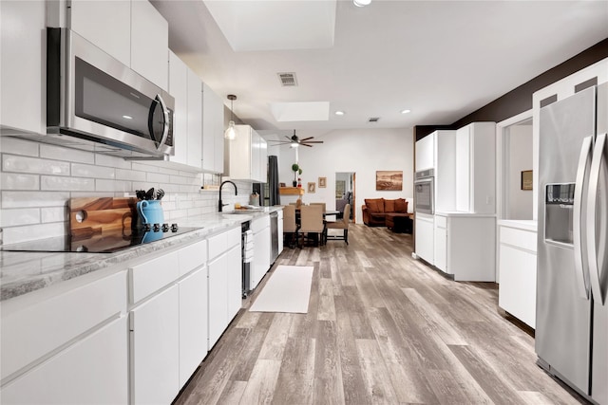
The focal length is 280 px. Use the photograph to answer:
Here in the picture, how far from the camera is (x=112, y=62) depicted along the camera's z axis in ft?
4.51

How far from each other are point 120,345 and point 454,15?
109 inches

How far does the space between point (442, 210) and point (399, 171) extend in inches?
245

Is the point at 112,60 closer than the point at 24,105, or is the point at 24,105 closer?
the point at 24,105

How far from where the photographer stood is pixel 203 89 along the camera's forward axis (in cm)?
263

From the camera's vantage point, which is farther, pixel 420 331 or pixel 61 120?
pixel 420 331

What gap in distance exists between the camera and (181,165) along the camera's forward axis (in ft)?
7.74

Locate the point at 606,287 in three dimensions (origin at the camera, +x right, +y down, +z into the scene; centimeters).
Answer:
(154, 43, 143)

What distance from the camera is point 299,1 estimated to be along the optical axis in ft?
8.07

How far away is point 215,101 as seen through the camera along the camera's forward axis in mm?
2914

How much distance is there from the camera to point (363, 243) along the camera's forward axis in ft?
21.9

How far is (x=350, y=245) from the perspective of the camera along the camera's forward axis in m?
6.45

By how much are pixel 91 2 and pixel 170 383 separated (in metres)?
1.82

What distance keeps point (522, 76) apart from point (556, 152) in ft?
6.12

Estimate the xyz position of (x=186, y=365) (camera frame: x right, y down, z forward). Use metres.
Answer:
(-0.64, 0.90, 1.55)

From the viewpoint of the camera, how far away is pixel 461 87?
3428mm

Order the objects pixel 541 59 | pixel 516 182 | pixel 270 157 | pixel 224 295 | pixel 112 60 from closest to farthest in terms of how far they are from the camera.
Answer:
pixel 112 60 → pixel 224 295 → pixel 541 59 → pixel 516 182 → pixel 270 157

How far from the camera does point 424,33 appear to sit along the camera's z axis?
2.28 metres

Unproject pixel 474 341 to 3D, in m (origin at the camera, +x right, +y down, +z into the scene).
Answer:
(1.32, 1.08, 2.18)

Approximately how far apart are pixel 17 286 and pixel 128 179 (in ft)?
4.85

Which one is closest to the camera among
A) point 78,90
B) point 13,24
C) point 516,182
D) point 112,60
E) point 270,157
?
point 13,24

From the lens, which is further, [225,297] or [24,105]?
[225,297]

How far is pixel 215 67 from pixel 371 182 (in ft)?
26.9
